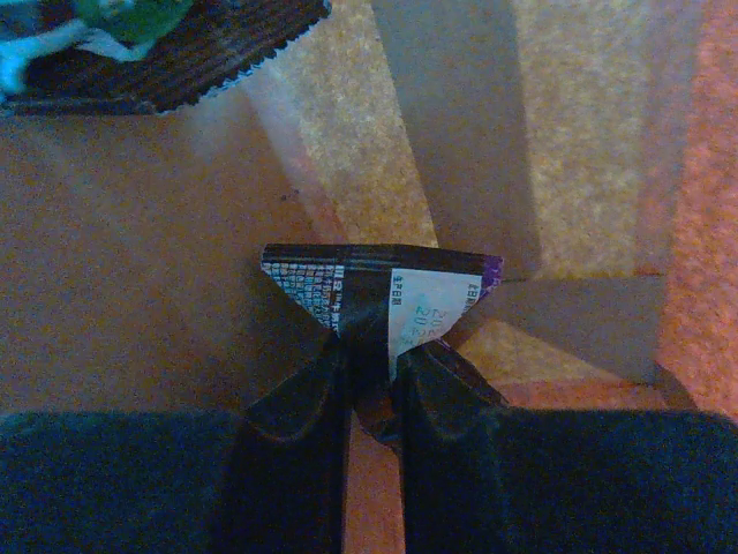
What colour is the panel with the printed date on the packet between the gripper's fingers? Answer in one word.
White
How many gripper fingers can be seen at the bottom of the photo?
There are two gripper fingers.
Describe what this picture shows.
A gripper is pinching a packet with printed text on its back, above a surface with patches of light and shadow, while part of another wrapper shows in the top left corner.
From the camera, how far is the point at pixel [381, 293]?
4.4 in.
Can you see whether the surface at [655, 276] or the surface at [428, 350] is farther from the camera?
The surface at [655, 276].
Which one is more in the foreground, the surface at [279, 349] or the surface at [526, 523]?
The surface at [526, 523].
